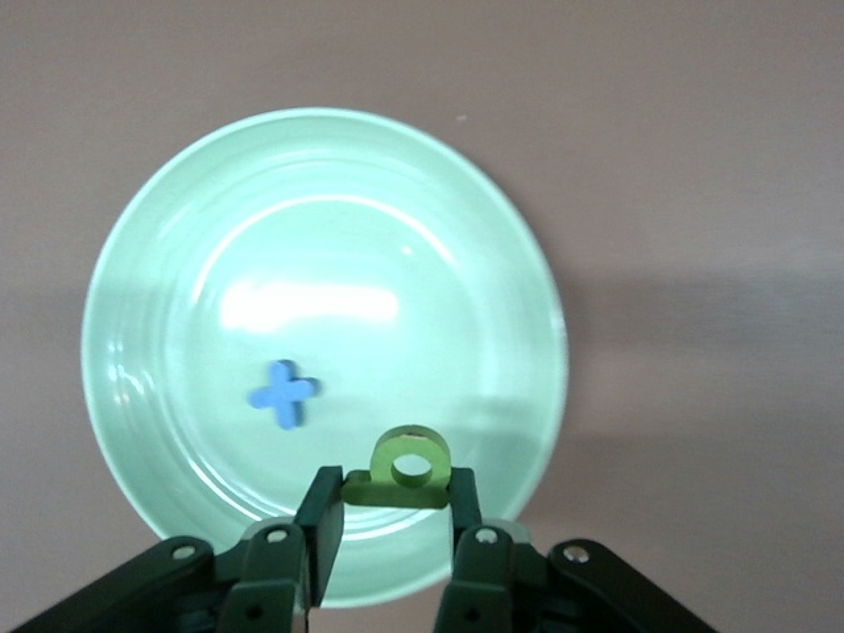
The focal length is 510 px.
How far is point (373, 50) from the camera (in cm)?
22.0
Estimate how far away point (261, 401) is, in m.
0.221
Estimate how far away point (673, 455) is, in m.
0.211
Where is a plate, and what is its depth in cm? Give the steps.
Pixel: (326, 240)
Opposite edges: (82, 349), (557, 296)
Size in the image = √((557 − 82)² + (349 − 296)²) = 478 px
Physical size ≈ 19.7 cm
Distance from the camera = focal length × physical size ÷ size in the image = 510 × 19.7 ÷ 478 = 21.0 cm
